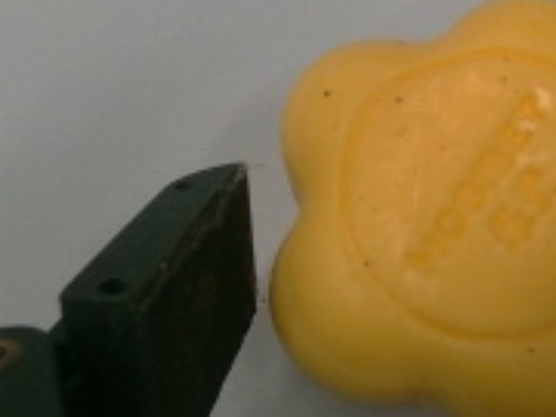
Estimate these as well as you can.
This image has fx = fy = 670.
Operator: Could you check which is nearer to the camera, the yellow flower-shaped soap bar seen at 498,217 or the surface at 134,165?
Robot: The yellow flower-shaped soap bar seen at 498,217.
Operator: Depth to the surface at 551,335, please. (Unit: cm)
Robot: Approximately 8 cm.
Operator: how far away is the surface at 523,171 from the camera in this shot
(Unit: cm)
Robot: Approximately 8 cm.
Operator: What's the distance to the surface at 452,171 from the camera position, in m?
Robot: Approximately 0.08 m.
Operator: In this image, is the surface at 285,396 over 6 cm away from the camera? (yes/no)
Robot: Yes.
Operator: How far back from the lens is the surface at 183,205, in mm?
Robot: Approximately 86 mm.
